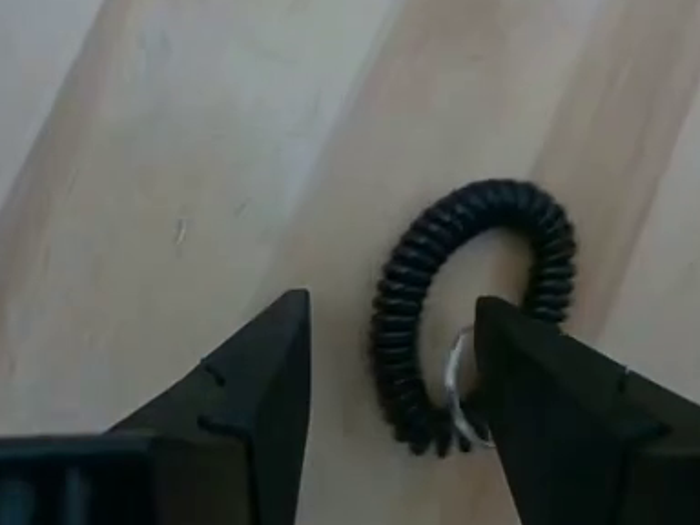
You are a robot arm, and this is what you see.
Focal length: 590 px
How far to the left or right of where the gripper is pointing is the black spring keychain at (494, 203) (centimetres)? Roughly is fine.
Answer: 2 centimetres right
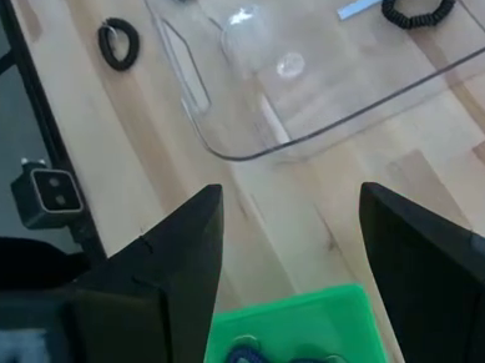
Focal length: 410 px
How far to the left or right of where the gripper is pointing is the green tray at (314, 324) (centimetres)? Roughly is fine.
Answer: 3 centimetres right
